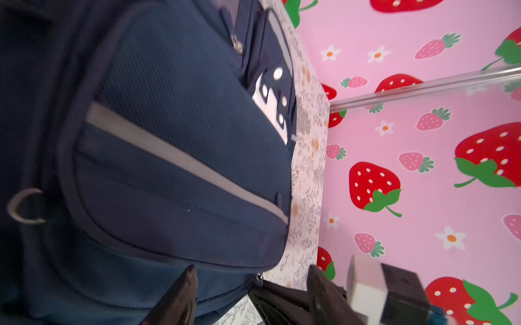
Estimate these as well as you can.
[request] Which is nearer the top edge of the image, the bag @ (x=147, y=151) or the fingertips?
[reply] the bag @ (x=147, y=151)
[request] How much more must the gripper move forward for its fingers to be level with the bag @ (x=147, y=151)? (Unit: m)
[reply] approximately 0.039 metres
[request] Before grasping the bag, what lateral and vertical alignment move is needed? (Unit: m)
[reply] left 0.060 metres; up 0.049 metres
